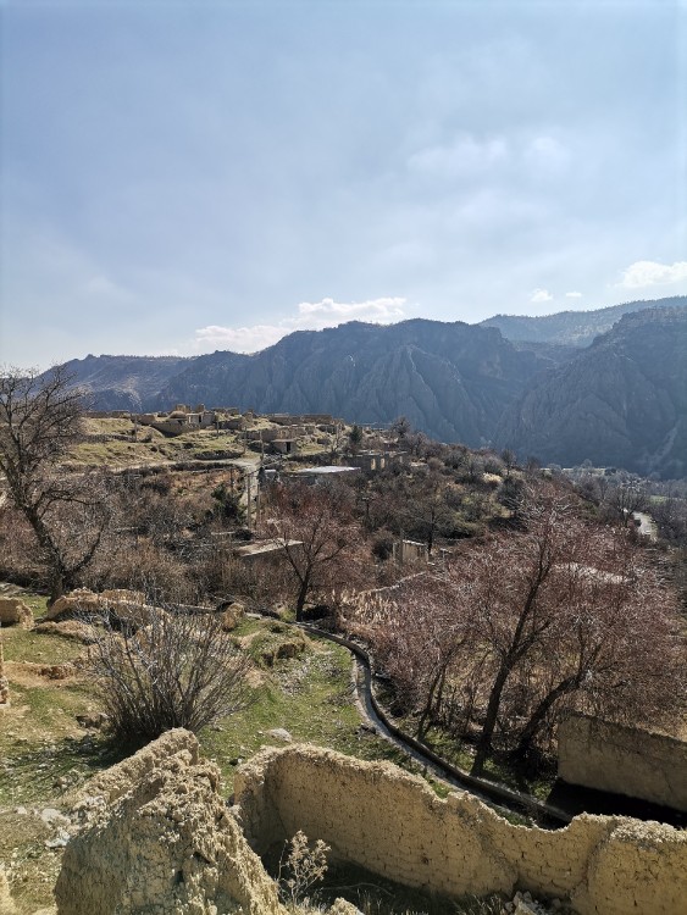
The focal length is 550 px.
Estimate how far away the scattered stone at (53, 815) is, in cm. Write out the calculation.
Opposite edges: (41, 817), (68, 818)
Actual size: about 32.3 cm
Size in the image = sqrt((68 - 41)^2 + (818 - 817)^2) = 27 px
Distance from the camera = focal length * actual size / size in the image = 550 * 32.3 / 27 = 658.0 cm
